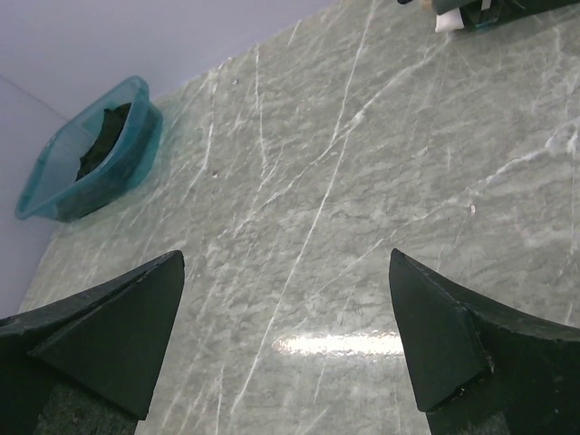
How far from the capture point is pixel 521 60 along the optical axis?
0.346 m

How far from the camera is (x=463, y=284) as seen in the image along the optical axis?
28.6 centimetres

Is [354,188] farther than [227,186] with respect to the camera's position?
No

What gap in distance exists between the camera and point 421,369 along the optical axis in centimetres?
10.8

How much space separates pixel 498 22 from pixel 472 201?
0.719ft

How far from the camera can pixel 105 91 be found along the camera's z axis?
2.639 feet

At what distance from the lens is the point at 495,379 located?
6.8 cm

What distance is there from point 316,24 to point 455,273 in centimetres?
47.0

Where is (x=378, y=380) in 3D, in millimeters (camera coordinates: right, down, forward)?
(66, 134, 288)

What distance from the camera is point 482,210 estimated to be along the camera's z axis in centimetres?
30.3

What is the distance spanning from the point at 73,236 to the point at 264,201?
0.493 m

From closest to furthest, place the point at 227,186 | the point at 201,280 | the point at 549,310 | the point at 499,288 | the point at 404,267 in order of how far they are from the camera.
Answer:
the point at 404,267 → the point at 549,310 → the point at 499,288 → the point at 201,280 → the point at 227,186

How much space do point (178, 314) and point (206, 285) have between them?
53 mm

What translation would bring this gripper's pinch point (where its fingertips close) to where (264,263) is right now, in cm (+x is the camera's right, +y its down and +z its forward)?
(-3.3, 3.6, 26.1)

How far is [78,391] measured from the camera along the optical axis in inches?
3.10

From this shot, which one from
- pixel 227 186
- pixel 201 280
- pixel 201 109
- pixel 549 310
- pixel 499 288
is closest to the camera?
pixel 549 310

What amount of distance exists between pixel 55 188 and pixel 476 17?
2.847 ft

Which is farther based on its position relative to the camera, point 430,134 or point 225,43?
point 225,43

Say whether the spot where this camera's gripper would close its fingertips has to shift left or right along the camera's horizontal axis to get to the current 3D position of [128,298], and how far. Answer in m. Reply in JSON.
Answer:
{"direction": "left", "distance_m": 0.043}

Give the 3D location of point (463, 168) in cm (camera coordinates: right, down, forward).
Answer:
(15.4, -4.5, 33.0)

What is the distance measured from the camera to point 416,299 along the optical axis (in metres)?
0.114

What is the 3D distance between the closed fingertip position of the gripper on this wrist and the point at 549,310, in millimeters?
213

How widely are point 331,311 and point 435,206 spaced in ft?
0.454

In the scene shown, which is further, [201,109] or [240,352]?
[201,109]

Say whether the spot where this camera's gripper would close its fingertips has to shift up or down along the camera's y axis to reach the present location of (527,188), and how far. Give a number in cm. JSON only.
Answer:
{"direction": "up", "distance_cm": 4.2}

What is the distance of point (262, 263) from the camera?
0.412m

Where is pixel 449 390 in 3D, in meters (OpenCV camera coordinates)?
(0.038, 0.044, 0.089)
